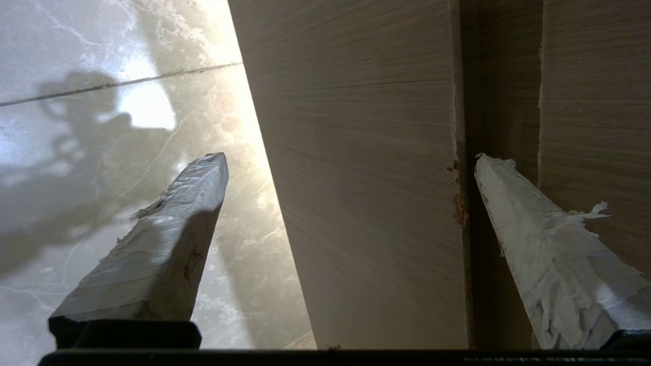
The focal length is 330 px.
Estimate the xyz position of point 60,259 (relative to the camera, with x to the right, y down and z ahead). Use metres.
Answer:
(-0.356, 0.104, 0.430)

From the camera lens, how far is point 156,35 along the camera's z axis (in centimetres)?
44.3

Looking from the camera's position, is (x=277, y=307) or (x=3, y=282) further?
(x=277, y=307)

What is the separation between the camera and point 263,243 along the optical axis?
582 millimetres

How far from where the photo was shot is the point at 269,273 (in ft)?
1.966

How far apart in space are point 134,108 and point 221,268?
11.11 inches

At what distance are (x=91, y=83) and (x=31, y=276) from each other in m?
0.262

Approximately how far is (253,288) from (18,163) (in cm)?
37.8

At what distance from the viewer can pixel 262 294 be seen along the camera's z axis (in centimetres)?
60.2

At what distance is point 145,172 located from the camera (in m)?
0.465

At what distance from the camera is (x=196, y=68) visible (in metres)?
0.476

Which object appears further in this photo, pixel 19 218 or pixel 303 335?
pixel 303 335

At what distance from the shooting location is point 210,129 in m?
0.500

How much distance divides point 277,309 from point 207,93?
0.411 metres

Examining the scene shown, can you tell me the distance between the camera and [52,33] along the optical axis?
38.8cm

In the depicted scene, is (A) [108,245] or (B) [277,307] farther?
(B) [277,307]

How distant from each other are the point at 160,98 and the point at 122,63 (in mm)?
60

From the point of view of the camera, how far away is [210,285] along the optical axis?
1.793ft

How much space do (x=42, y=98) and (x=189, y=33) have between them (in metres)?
0.200

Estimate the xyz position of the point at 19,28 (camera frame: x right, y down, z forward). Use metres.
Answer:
(-0.354, -0.176, 0.373)

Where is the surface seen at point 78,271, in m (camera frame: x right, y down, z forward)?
(-0.342, 0.124, 0.443)
